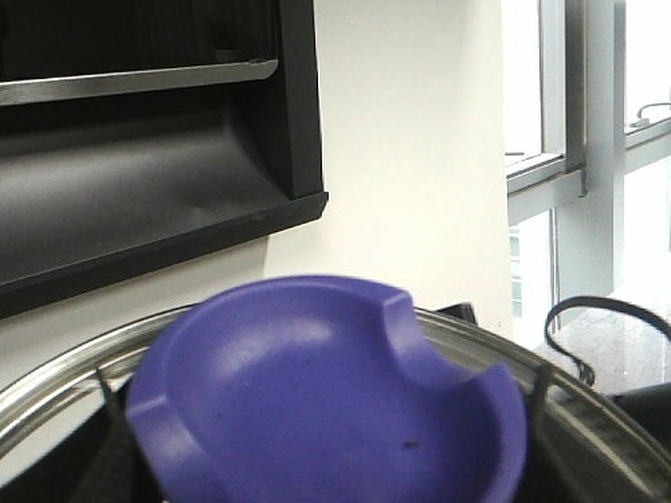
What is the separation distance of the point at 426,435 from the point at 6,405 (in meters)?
0.12

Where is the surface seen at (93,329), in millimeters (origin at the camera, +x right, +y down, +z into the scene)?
(-174, 56, 477)

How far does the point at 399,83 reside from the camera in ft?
2.27

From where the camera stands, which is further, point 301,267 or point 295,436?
point 301,267

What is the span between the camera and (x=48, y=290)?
38.6 cm

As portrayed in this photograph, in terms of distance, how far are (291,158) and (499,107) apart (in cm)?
43.0

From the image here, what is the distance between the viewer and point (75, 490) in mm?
88

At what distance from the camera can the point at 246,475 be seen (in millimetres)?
104

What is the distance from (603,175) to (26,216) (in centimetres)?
169.9

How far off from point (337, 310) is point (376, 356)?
12mm

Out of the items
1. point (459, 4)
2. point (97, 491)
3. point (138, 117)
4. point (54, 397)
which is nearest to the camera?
point (97, 491)

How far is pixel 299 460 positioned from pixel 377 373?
0.02 meters

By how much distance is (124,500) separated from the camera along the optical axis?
0.343 feet

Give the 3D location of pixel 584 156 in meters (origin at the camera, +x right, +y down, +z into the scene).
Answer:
(0.682, -0.262, 1.824)

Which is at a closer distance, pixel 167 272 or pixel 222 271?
pixel 167 272

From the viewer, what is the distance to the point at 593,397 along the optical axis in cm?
21.3

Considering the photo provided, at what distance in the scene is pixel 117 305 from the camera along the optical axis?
488 mm

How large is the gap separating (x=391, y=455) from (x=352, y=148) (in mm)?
563

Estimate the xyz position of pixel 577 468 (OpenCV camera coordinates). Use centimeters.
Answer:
(3.3, 3.0, 9.2)

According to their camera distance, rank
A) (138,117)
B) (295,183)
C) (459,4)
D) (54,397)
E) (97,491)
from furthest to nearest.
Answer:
(459,4) > (295,183) > (138,117) > (54,397) > (97,491)

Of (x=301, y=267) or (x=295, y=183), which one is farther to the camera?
(x=301, y=267)

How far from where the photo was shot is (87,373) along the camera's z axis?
0.619 ft

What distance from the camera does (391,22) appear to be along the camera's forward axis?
0.67 metres
